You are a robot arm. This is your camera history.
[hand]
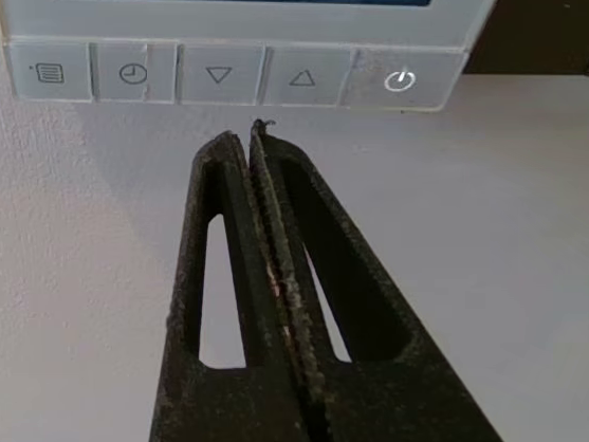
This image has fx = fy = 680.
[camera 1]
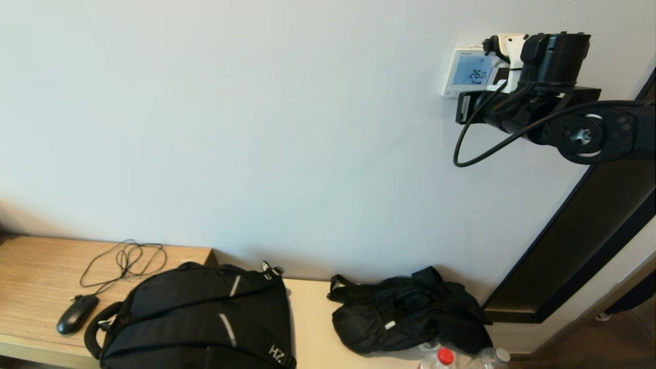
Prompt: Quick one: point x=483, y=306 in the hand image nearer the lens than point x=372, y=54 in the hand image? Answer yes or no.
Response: no

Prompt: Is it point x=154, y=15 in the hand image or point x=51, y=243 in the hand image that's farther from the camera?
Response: point x=51, y=243 in the hand image

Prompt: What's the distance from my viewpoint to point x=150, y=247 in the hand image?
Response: about 0.210 m

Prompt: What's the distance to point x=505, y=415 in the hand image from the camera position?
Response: about 0.349 m

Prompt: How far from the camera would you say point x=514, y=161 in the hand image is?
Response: about 0.195 m

